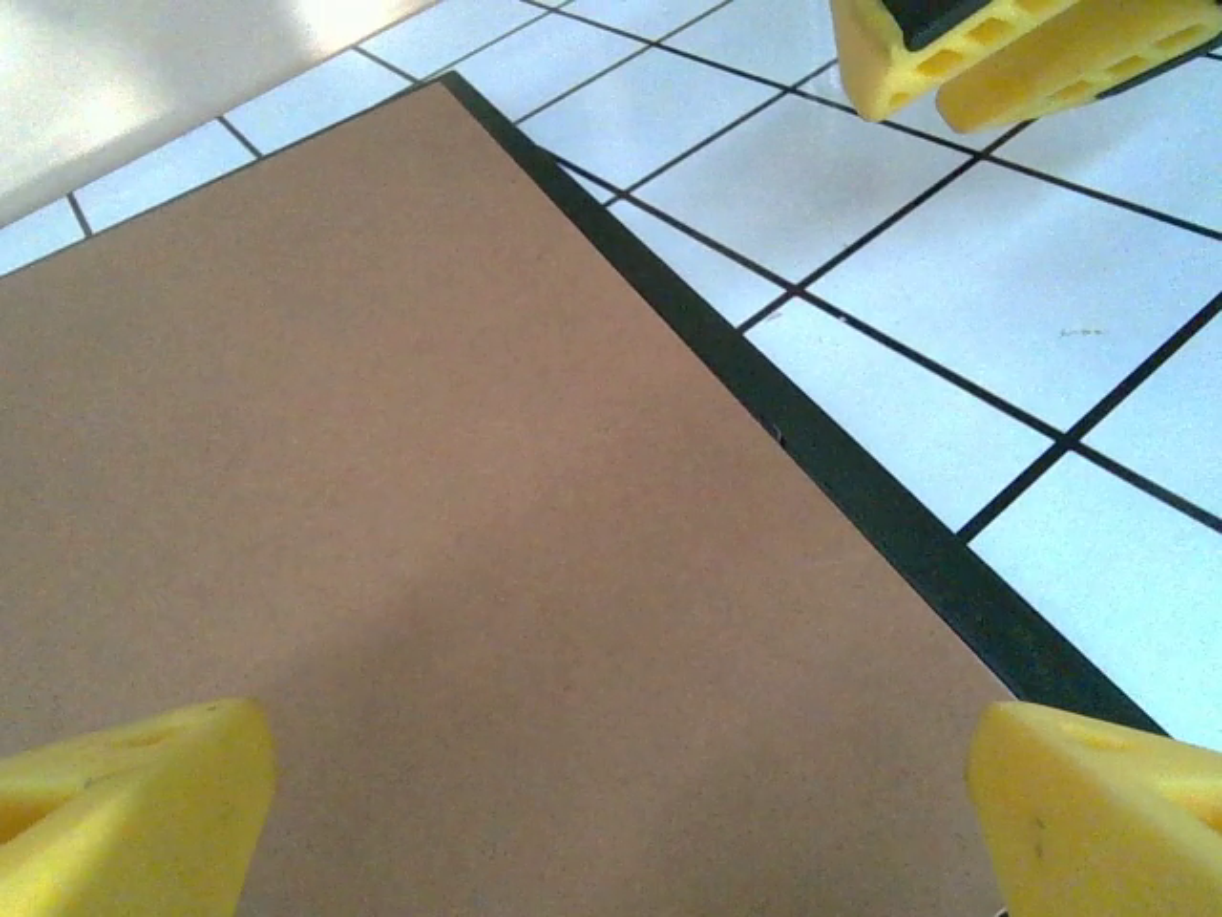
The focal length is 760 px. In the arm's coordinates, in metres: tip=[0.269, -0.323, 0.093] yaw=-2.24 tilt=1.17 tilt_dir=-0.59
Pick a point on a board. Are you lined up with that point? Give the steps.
Board: at (422, 537)
Spot straight below the gripper: (689, 877)
Error right in the image ≈ -0.074 m
Error up in the image ≈ 0.094 m
Image right, in the arm's axes = (cos(yaw), sin(yaw)) = (cos(-2.24), sin(-2.24)) = (-0.620, -0.784)
Image up, in the arm's axes = (-sin(yaw), cos(yaw)) = (0.784, -0.620)
Move = error right × image right + error up × image up = -0.074 × (-0.620, -0.784) + 0.094 × (0.784, -0.620) = (0.120, 0.000) m
Target = tip + move = (0.269, -0.323) + (0.120, 0.000) = (0.389, -0.323) m
Distance to move = √(0.120² + 0.000²) = 0.120 m
Lined up (within 0.02 m)? 0.120 ≥ 0.02, so no
